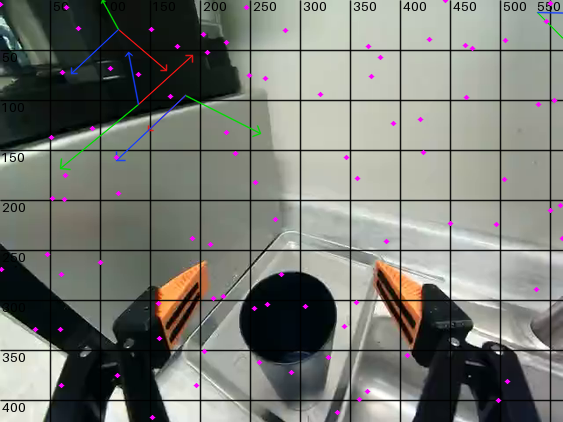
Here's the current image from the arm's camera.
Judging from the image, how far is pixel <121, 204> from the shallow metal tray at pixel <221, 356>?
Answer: 10 inches
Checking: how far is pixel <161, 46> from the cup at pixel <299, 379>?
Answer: 14 inches
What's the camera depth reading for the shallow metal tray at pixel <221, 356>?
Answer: 12 inches
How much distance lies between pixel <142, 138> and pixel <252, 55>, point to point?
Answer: 12 inches
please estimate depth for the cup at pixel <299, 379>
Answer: 7 inches
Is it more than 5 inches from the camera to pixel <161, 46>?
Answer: yes
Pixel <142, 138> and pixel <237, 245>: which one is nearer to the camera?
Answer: pixel <142, 138>
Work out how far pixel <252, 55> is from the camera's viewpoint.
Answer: 15 inches
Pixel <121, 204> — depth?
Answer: 8 inches
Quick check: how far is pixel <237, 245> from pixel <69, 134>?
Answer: 10 inches
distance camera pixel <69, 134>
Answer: 7 inches
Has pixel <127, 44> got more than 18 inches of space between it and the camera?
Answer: no
